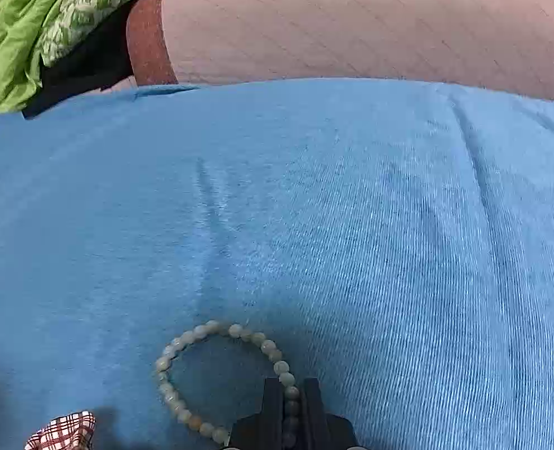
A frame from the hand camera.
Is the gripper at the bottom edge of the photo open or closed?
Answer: Nearly or fully closed
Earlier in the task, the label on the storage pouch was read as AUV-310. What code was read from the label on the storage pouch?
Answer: AUV-310
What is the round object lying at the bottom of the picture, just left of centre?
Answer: A beaded bracelet
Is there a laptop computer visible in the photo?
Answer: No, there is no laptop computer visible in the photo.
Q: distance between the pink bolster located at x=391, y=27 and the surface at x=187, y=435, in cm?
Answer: Straight line: 40.5 centimetres.
